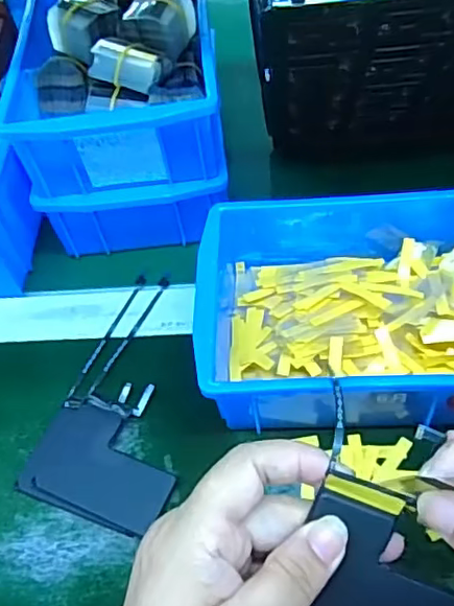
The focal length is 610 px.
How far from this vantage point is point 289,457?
22.0cm

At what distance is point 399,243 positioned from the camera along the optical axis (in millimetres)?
396

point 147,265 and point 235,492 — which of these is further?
point 147,265

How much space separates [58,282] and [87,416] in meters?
0.123

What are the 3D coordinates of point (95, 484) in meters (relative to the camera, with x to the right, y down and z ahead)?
(-0.074, 0.102, 0.347)

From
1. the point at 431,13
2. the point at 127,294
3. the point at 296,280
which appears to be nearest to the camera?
the point at 431,13

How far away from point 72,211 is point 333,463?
0.274 meters

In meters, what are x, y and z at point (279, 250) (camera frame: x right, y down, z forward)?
(0.036, -0.036, 0.421)

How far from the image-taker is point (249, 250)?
0.426m

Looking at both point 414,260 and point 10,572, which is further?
point 414,260

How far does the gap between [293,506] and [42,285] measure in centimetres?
28.9

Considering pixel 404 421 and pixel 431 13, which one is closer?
pixel 431 13

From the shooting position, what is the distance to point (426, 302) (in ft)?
1.205

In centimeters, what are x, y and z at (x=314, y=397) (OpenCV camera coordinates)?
(5.2, 5.6, 36.1)

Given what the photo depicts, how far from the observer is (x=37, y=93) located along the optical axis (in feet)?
1.352

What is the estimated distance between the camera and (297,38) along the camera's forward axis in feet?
1.074

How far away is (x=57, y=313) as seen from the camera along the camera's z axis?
42.9 cm

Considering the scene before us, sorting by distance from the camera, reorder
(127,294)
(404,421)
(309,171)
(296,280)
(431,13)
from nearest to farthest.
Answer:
1. (431,13)
2. (404,421)
3. (296,280)
4. (127,294)
5. (309,171)

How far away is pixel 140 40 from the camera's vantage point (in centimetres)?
40.7

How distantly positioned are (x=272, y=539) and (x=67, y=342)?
0.228m

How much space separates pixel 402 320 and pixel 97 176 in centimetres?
21.2

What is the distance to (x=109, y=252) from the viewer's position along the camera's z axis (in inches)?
17.87

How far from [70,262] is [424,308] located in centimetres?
25.6
